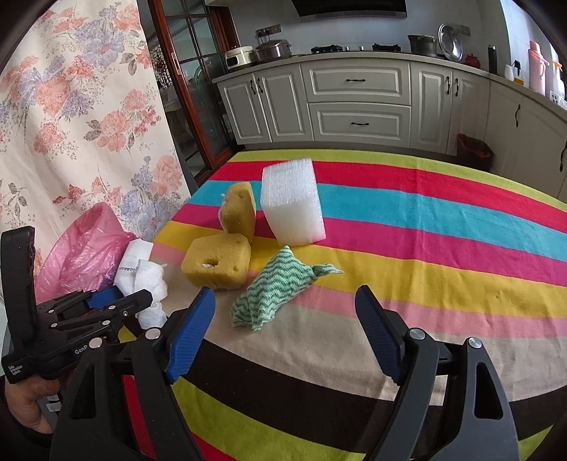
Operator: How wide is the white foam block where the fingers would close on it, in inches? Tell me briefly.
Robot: That'd be about 2.0 in.
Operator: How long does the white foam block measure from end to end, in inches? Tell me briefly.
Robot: Maybe 3.4 in.
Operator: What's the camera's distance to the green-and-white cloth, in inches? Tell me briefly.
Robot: I'd estimate 6.5 in.
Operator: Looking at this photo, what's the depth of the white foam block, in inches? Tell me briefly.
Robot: That's 7.3 in.
